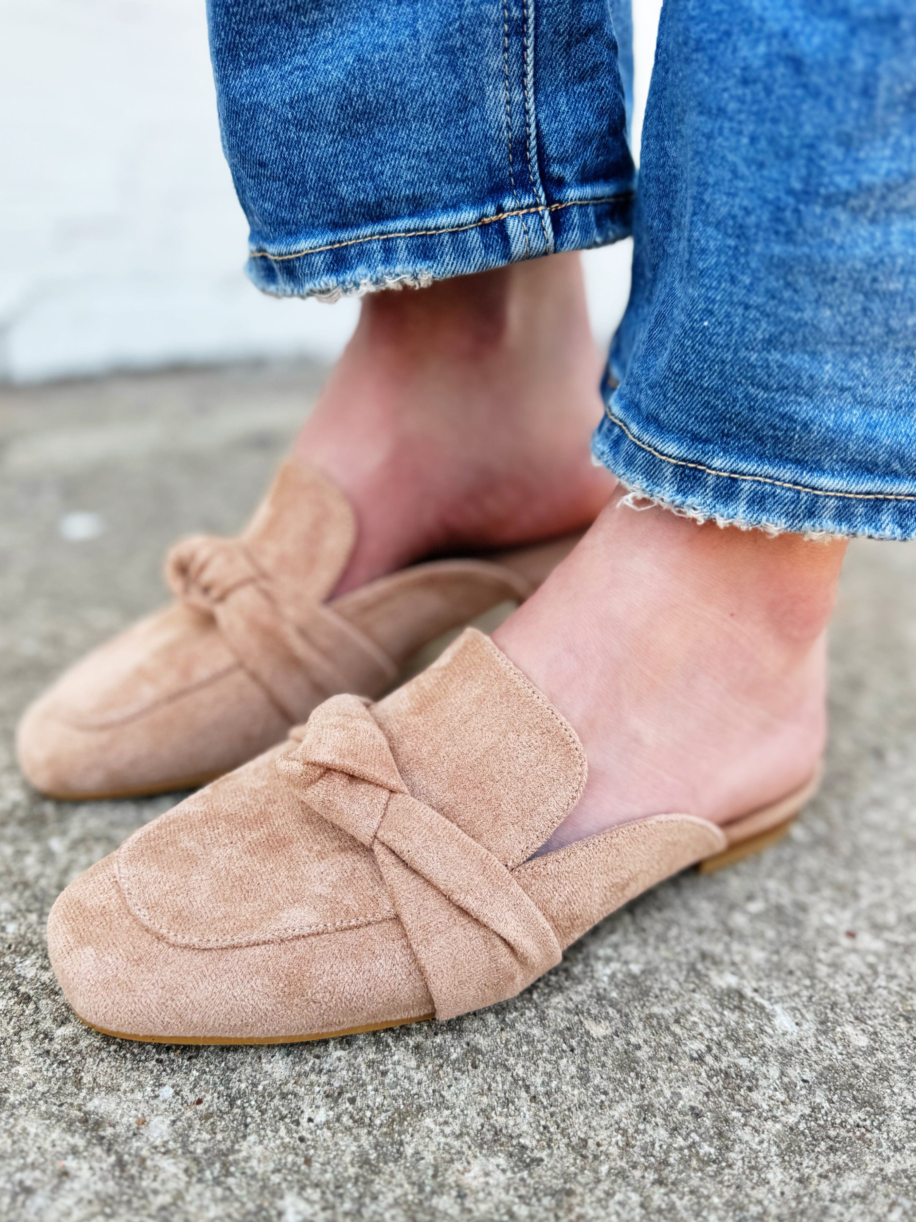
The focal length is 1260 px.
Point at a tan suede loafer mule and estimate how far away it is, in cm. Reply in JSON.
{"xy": [365, 874], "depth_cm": 35.6}
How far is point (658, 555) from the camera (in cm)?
36.9
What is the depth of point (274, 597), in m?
0.454
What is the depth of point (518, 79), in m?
0.353
